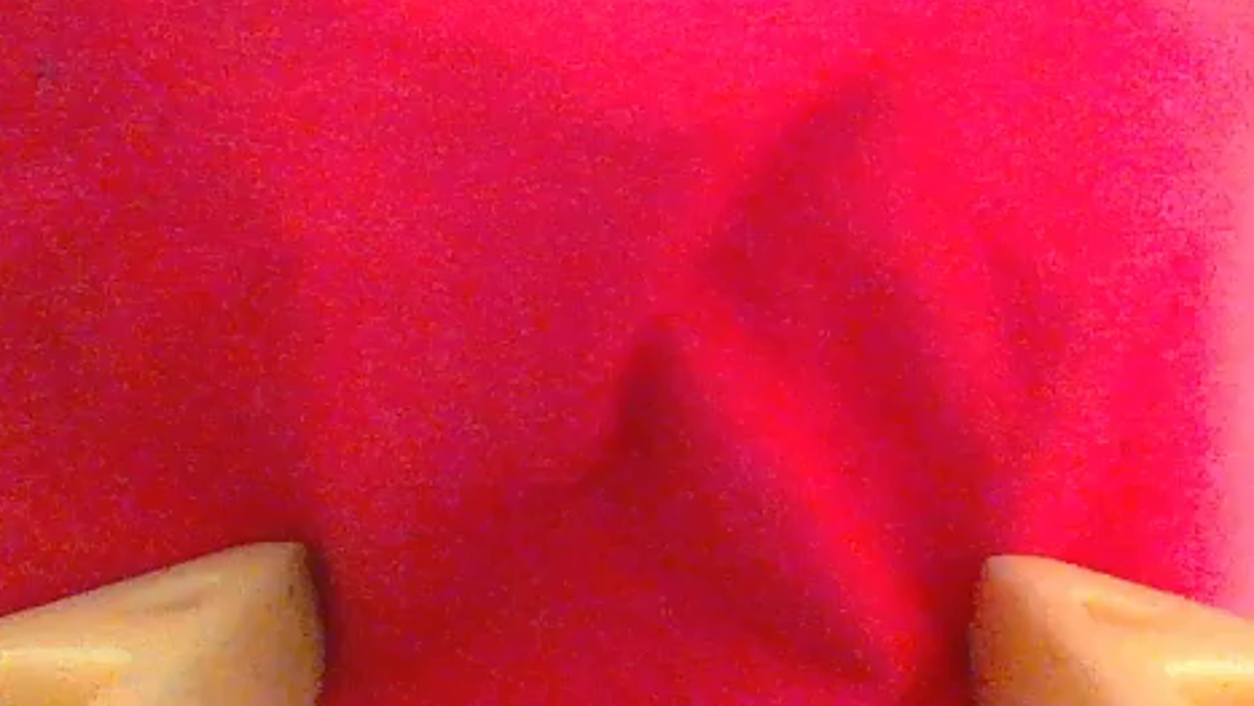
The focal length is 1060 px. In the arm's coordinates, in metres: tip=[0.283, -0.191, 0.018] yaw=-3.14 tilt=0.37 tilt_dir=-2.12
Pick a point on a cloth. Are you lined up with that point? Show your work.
Cloth: at (667, 114)
Spot straight below the gripper: (649, 603)
Error right in the picture ~ 0.000 m
Error up in the picture ~ 0.043 m
Picture right, in the arm's axes = (cos(yaw), sin(yaw)) = (cos(-3.14), sin(-3.14)) = (-1.000, -0.002)
Picture up, in the arm's axes = (-sin(yaw), cos(yaw)) = (0.002, -1.000)
Move = error right * picture right + error up * picture up = 0.000 * (-1.000, -0.002) + 0.043 * (0.002, -1.000) = (0.000, -0.043) m
Target = tip + move = (0.283, -0.191) + (0.000, -0.043) = (0.283, -0.234) m
Length of the move = sqrt(0.000**2 + (-0.043)**2) = 0.043 m
Lined up (within 0.02 m)? 0.043 >= 0.02, so no
